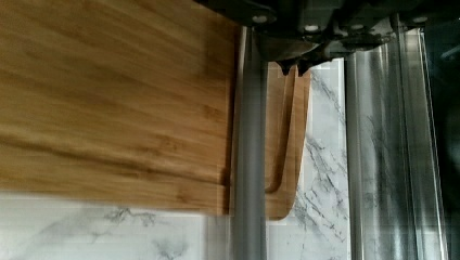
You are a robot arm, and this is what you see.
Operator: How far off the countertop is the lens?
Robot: Approximately 15.9 cm.
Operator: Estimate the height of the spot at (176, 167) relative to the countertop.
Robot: Approximately 1.9 cm.
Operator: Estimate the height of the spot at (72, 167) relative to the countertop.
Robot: Approximately 1.9 cm.
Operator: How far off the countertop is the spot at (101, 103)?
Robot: Approximately 1.9 cm.
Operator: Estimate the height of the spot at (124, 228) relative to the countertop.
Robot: Approximately 0.0 cm.
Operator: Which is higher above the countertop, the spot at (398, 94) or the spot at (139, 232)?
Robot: The spot at (398, 94).
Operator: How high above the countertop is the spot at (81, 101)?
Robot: Approximately 1.9 cm.
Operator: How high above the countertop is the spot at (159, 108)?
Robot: Approximately 1.9 cm.
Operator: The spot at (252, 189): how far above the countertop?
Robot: Approximately 3.6 cm.
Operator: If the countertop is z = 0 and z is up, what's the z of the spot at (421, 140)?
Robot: Approximately 4.5 cm.
